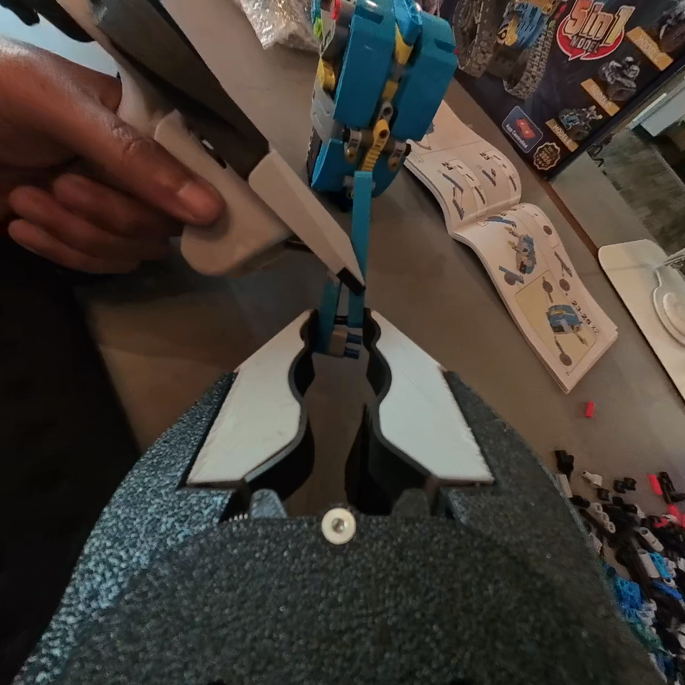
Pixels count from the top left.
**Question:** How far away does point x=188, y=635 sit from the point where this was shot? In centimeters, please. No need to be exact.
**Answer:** It's 4 cm away.

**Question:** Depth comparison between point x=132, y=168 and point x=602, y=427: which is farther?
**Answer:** It's point x=602, y=427.

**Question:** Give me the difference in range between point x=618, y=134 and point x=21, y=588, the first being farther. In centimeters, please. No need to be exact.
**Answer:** Around 234 cm, I think.

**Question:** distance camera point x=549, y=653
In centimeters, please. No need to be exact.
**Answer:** It's about 4 cm away.

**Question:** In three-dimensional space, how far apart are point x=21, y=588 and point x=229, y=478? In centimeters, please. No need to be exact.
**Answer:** It's about 12 cm.

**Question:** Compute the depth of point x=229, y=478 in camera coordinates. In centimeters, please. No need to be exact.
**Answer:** Somewhere near 6 cm.

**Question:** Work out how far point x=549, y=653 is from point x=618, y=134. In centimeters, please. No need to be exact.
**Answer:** Straight line: 380 cm.

